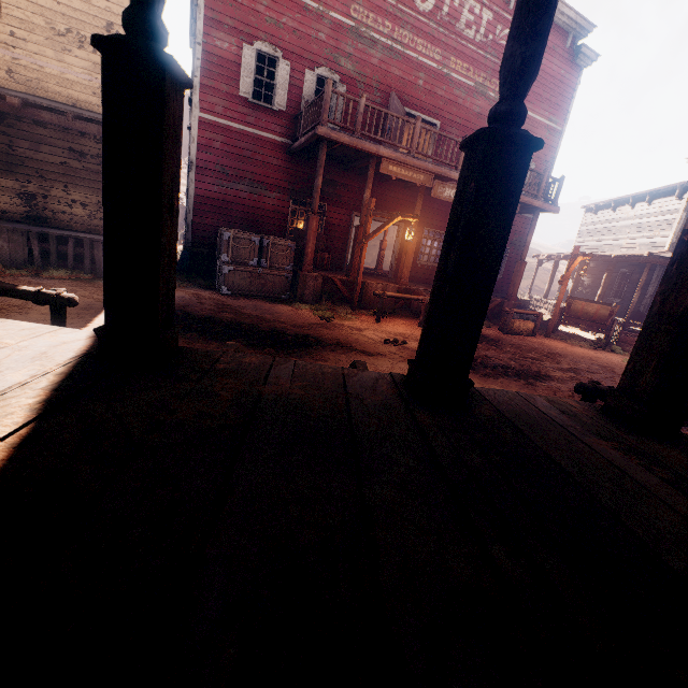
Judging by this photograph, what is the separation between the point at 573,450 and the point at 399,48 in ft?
50.0

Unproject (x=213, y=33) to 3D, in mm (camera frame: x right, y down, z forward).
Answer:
(-3841, -9121, 10117)

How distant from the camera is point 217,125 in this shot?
10852 mm

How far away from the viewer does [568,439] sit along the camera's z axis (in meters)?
2.11

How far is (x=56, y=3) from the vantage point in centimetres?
864

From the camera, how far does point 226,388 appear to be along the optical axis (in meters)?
1.96

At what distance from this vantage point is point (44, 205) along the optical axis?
973 cm

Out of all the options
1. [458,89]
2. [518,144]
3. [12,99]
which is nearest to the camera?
[518,144]

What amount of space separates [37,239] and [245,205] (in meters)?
5.83

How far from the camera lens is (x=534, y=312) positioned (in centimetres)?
1241

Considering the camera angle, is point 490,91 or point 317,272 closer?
point 317,272

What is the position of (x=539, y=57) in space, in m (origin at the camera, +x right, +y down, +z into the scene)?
(1.04, -1.53, 1.84)

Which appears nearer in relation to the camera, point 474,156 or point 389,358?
point 474,156

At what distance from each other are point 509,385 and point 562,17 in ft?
57.3

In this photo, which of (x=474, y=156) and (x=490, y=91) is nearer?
(x=474, y=156)

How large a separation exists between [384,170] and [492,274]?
937 cm

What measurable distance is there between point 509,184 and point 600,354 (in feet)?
40.3

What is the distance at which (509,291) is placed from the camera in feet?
48.3

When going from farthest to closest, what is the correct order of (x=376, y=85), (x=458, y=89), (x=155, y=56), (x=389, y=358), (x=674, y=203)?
(x=674, y=203) → (x=458, y=89) → (x=376, y=85) → (x=389, y=358) → (x=155, y=56)

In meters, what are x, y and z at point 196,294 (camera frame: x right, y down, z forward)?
(-4.03, -1.36, 9.38)

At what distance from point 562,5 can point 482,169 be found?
63.7 ft

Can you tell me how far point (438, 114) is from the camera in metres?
13.7

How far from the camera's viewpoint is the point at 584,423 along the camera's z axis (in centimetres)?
243
